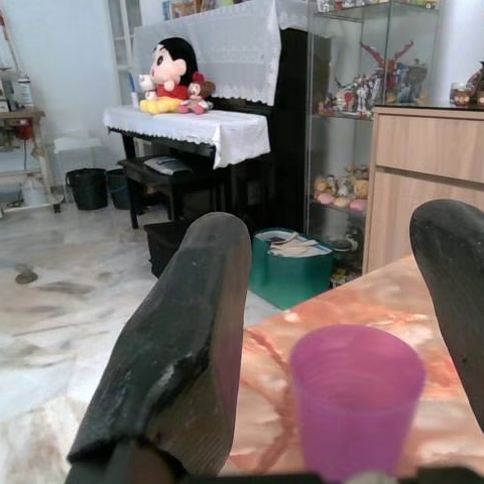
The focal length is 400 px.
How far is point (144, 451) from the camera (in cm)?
6.7
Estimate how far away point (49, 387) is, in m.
1.312
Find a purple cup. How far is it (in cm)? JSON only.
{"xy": [365, 358], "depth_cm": 23.5}
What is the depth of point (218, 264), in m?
0.071
